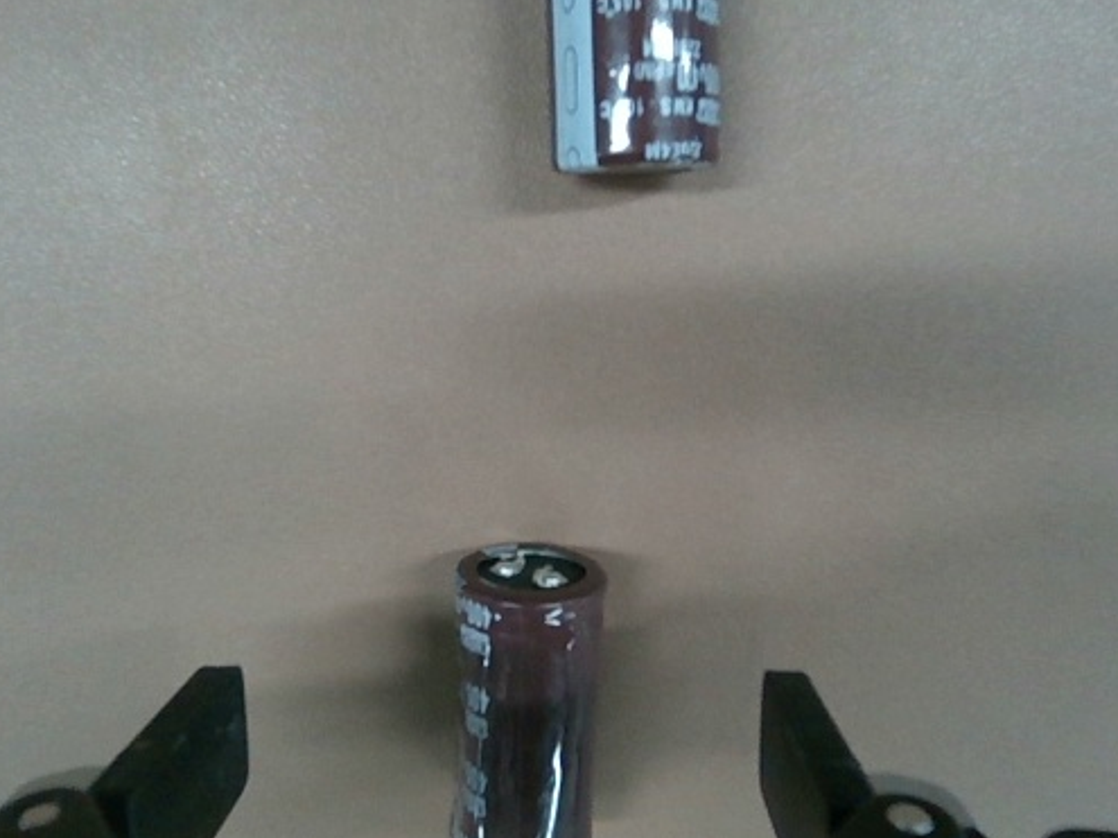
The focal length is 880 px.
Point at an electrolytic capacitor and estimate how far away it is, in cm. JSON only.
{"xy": [525, 719], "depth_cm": 16.3}
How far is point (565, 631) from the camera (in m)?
0.160
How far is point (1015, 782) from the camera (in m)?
0.193
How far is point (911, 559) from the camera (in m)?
0.184
